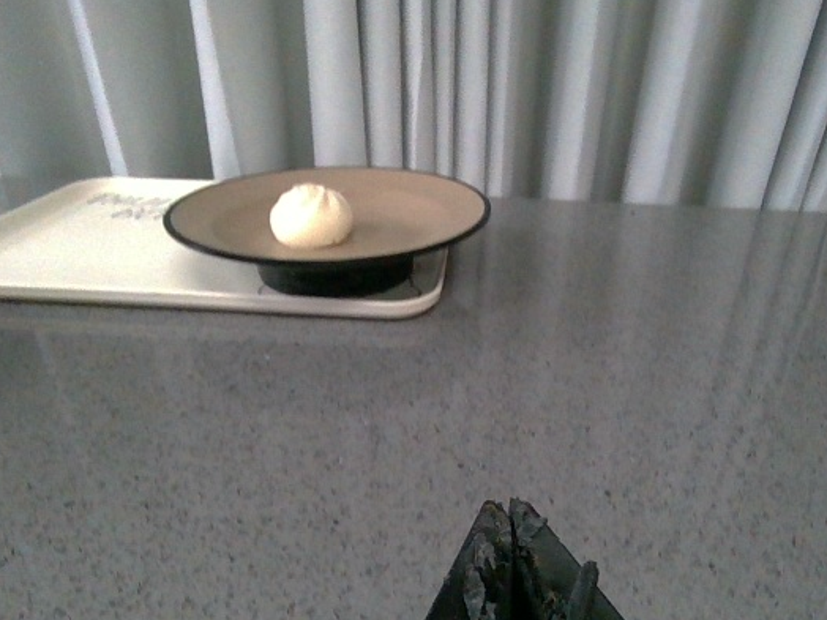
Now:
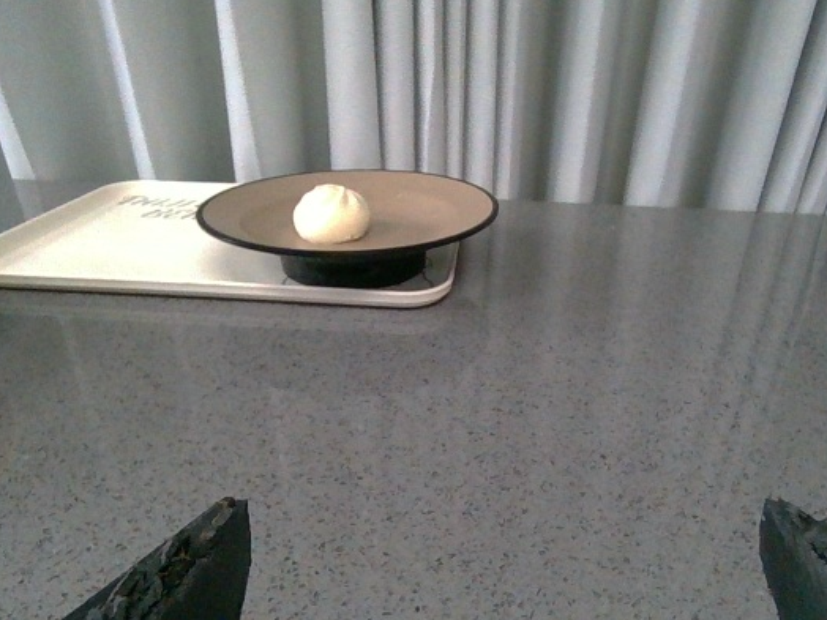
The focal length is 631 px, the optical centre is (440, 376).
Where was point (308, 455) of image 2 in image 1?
[279, 494]
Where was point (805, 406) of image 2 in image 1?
[826, 430]
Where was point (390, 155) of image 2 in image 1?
[377, 148]
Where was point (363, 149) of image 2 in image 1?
[348, 142]
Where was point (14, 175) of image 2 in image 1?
out of view
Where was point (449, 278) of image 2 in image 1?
[437, 285]
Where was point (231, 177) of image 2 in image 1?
[208, 172]
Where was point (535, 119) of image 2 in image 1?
[529, 112]
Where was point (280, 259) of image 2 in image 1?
[255, 267]
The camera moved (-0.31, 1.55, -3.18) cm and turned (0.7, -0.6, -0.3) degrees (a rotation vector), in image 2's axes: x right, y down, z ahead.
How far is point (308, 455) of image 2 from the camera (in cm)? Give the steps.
Same point in image 1: (279, 494)
Lens distortion: small
Corrected for the turn = (279, 494) rotated by (-0.7, 0.6, 0.3) degrees = (285, 501)
Parallax in y = 501 - 455 = 46 px
Pixels from centre = 501 - 376 = 125 px
Depth = (focal length × move down - pixels from centre × move ahead) / parallax = (631 × 1.55 - 125 × (-3.18)) / 46 = (978.05 - (-397.5)) / 46 = 1375.55 / 46 = 29.9 cm
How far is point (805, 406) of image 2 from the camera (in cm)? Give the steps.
Same point in image 1: (826, 430)
Lens distortion: small
Corrected for the turn = (826, 430) rotated by (-0.7, 0.6, 0.3) degrees = (835, 440)
Parallax in y = 440 - 406 = 34 px
Pixels from centre = 440 - 376 = 64 px
Depth = (focal length × move down - pixels from centre × move ahead) / parallax = (631 × 1.55 - 64 × (-3.18)) / 34 = (978.05 - (-203.52)) / 34 = 1181.57 / 34 = 34.8 cm
